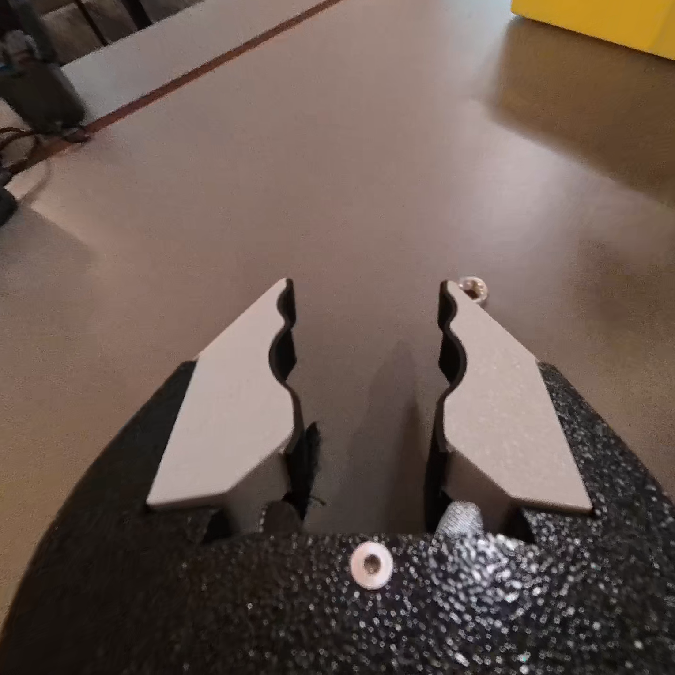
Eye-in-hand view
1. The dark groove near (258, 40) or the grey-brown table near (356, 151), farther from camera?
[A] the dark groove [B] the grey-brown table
A
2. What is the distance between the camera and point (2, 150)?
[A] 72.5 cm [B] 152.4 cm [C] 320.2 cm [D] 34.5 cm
D
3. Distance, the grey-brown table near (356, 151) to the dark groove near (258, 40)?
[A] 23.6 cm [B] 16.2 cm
A
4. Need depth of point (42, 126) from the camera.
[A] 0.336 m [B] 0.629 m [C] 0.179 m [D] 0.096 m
A
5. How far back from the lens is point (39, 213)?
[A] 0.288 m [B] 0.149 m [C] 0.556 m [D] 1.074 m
A
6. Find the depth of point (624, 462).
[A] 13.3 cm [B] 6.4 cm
B
